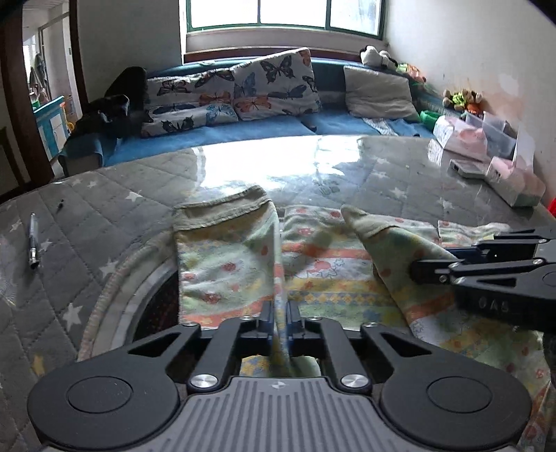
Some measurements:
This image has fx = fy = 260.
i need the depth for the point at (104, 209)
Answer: 11.6 inches
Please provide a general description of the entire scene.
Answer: Pale, patterned fabric is spread across a dark, patterned surface, with black gripper parts in the foreground and another black device at the right. Behind the surface is a blue seating area with patterned cushions, set beneath a window. A slender, pen-like object lies on the left, and some small, colorful items are visible at the upper right.
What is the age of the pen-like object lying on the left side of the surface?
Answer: The photo cannot show its age.
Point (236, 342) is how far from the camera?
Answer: 3.5 inches
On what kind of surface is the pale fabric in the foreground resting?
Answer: A dark, patterned surface.
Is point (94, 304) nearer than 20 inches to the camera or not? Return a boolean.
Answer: True
